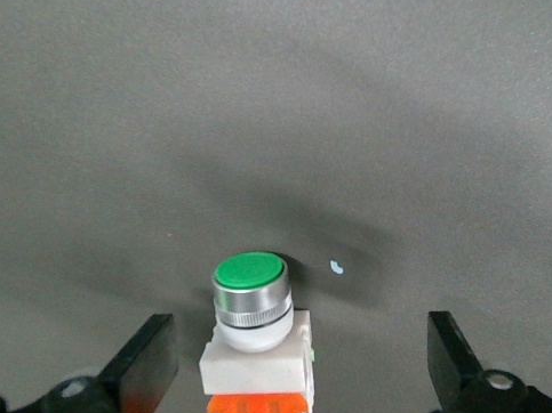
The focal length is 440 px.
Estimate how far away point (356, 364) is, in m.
0.19
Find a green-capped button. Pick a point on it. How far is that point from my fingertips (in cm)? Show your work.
Where the fingertips would meet: at (303, 343), depth ≈ 16.4 cm
Green-capped button: at (248, 270), depth ≈ 15.6 cm
Forward = object depth - fingertip depth = 15.6 - 16.4 = -0.8 cm
Right of the fingertips ≈ -1.9 cm
Down from the fingertips ≈ -2.9 cm
Distance = sqrt(forward^2 + right^2 + down^2) = sqrt((-0.8)^2 + (-1.9)^2 + (-2.9)^2) = 3.6 cm
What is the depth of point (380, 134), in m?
0.16
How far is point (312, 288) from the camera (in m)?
0.18
